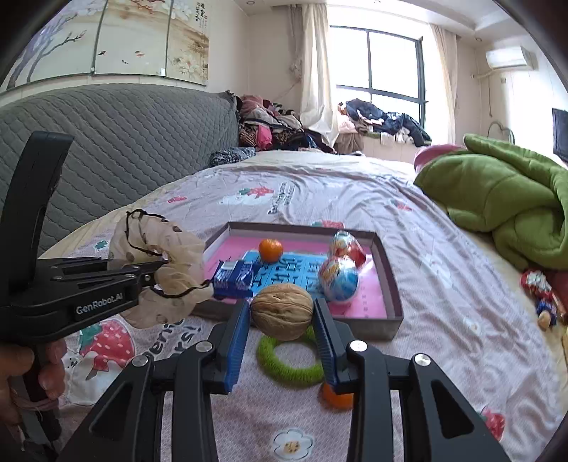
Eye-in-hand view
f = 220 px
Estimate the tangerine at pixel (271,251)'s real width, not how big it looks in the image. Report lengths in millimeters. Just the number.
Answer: 39
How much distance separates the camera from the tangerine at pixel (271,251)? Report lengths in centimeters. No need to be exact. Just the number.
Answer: 35
